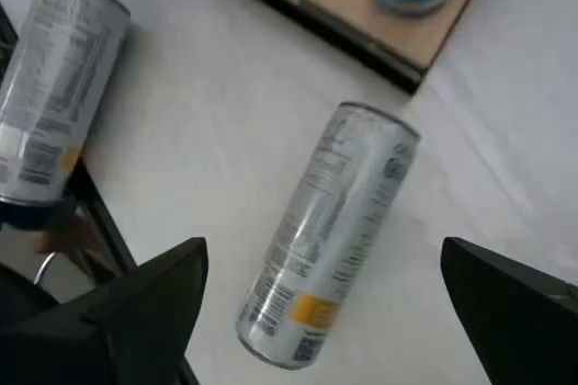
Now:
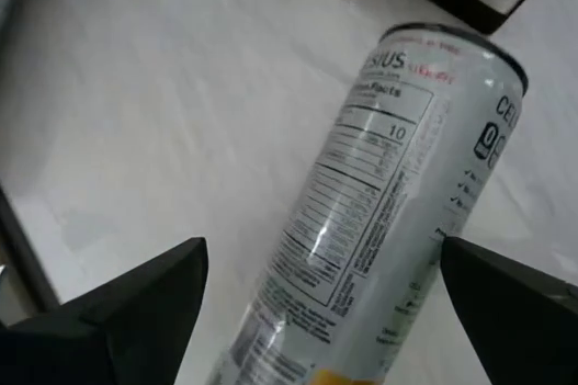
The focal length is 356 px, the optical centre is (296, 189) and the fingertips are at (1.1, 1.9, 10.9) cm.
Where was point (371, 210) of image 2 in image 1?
[328, 205]
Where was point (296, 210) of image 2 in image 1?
[290, 207]
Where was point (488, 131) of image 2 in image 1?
[391, 162]
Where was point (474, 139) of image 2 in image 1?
[383, 167]
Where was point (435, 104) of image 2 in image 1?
[362, 148]
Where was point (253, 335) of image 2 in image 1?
[266, 277]
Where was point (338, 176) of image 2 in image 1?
[312, 188]
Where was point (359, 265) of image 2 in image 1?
[322, 235]
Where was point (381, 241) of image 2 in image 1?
[334, 222]
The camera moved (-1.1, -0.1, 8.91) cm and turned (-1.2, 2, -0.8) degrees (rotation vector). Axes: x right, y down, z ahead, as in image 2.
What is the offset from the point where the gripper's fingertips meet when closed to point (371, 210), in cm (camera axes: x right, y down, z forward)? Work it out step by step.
Same point in image 1: (328, 205)
Lens distortion: small
Corrected for the turn = (328, 205) rotated by (1.2, -2, 0.8) degrees = (315, 198)
Disparity in x = 315 - 371 = -56 px
Pixels from centre = 315 - 296 = 19 px
Depth = (focal length * move right - pixels from centre * move ahead) / disparity = (356 * (-1.1) - 19 * 8.91) / (-56) = (-391.6 - 169.29) / (-56) = -560.89 / (-56) = 10.0 cm
Right of the camera = (x - centre x) * depth / focal length = (371 - 296) * 10.0 / 356 = 2.1 cm
Down from the camera = (y - centre y) * depth / focal length = (210 - 189) * 10.0 / 356 = 0.6 cm
From the fingertips = (right, down, depth) - fingertips = (2.1, 0.6, 10.0) - (1.1, 1.9, 10.9) = (1.0, -1.3, -0.9) cm
Is that point where the fingertips would close? maybe
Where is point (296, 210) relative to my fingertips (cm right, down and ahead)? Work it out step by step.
Same point in image 1: (290, 207)
Lens distortion: small
Corrected for the turn = (290, 207) rotated by (1.2, -2, 0.8) degrees = (277, 199)
Disparity in x = 277 - 296 = -19 px
Pixels from centre = 277 - 296 = -19 px
Depth = (focal length * move right - pixels from centre * move ahead) / disparity = (356 * (-1.1) - (-19) * 8.91) / (-19) = (-391.6 - (-169.29)) / (-19) = -222.31 / (-19) = 11.7 cm
Right of the camera = (x - centre x) * depth / focal length = (296 - 296) * 11.7 / 356 = 0.0 cm
Down from the camera = (y - centre y) * depth / focal length = (210 - 189) * 11.7 / 356 = 0.7 cm
From the fingertips = (right, down, depth) - fingertips = (0.0, 0.7, 11.7) - (1.1, 1.9, 10.9) = (-1.1, -1.2, 0.8) cm
Is that point where the fingertips would close? maybe
